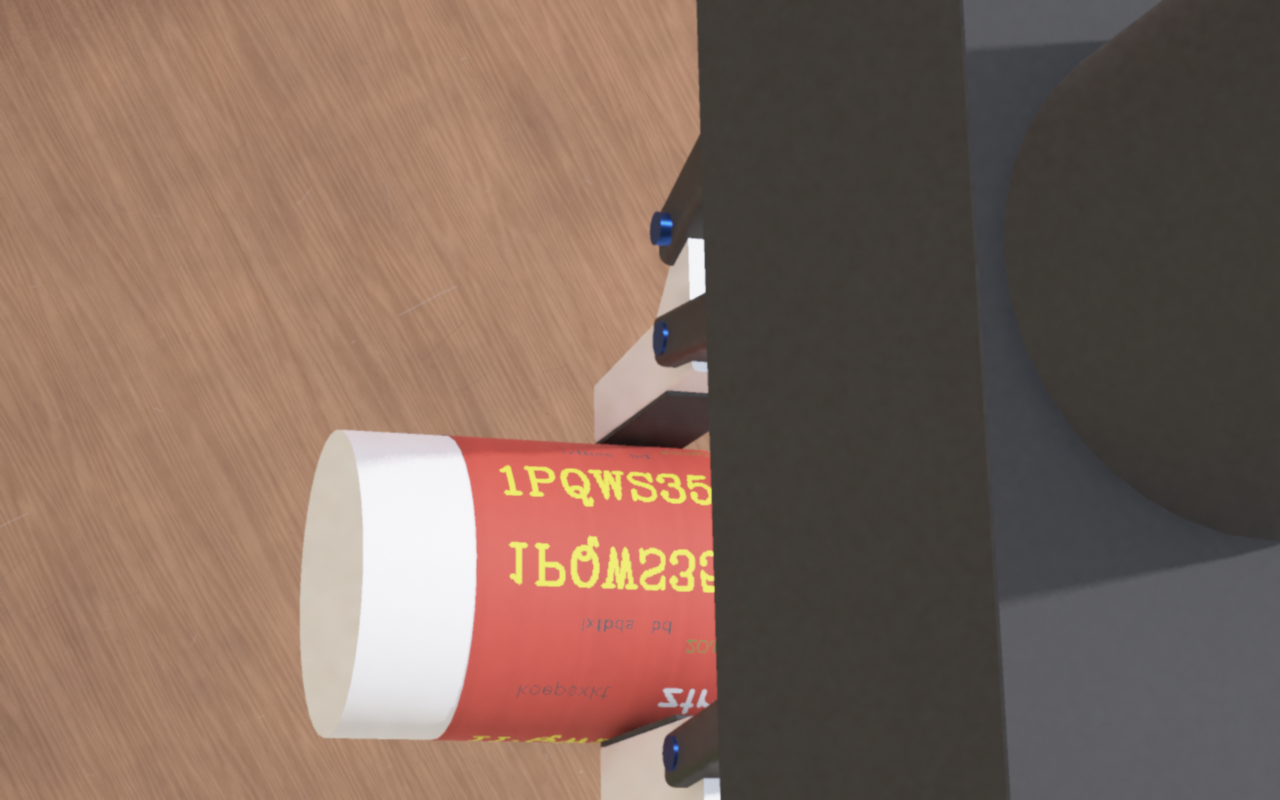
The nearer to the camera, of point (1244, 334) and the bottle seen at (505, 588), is point (1244, 334).
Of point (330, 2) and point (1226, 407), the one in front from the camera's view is point (1226, 407).
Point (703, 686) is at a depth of 329 millimetres.
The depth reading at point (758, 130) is 246 millimetres.
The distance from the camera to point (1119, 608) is 194 millimetres.
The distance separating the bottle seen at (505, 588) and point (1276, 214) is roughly 171 millimetres.
